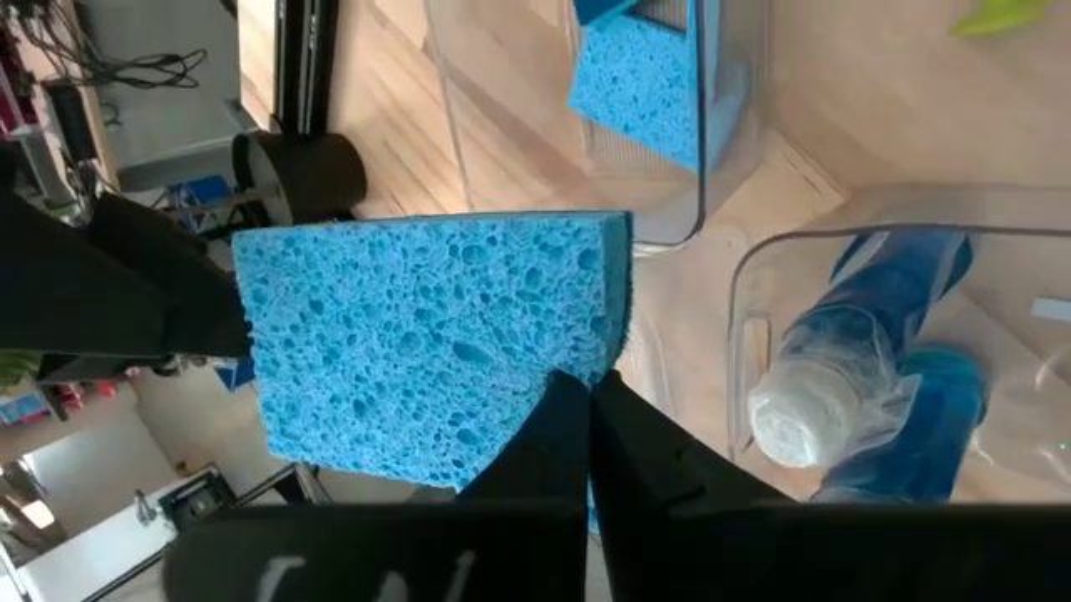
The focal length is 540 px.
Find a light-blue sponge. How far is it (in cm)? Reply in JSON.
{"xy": [422, 315], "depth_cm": 11.4}
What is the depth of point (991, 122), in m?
0.231
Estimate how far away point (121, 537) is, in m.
4.349
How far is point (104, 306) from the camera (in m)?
0.110
